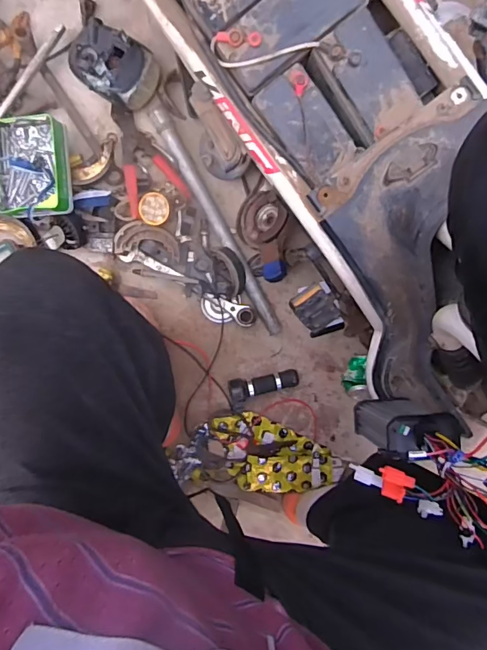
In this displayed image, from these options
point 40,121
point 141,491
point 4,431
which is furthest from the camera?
point 40,121

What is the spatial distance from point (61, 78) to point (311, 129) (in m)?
0.492

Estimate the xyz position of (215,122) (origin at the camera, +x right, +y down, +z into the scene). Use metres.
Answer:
(-0.037, -0.276, 0.620)

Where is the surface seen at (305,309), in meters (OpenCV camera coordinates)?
(0.096, -0.023, 0.709)

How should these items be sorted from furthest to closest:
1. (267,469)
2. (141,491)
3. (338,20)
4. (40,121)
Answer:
(267,469)
(40,121)
(338,20)
(141,491)

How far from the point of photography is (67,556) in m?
0.240

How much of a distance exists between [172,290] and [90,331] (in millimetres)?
434

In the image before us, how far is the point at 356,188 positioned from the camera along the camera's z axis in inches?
21.26

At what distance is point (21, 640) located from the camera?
20.0cm

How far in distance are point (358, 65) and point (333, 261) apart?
0.763 feet

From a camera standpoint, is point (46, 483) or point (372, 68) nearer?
point (46, 483)

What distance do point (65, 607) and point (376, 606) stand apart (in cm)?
38.0

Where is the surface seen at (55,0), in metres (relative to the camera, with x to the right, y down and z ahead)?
(-0.319, -0.551, 0.774)

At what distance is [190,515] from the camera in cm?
51.4

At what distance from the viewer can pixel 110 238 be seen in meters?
0.811

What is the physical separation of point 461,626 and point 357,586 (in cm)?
10.3

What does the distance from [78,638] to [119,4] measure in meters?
0.927

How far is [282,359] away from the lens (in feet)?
2.887

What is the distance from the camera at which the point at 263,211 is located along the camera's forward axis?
81.4cm

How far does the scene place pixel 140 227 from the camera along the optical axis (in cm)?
79.6

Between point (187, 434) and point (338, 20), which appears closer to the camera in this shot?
point (338, 20)

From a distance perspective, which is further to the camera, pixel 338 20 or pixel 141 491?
pixel 338 20

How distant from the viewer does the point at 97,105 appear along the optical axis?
0.797 meters
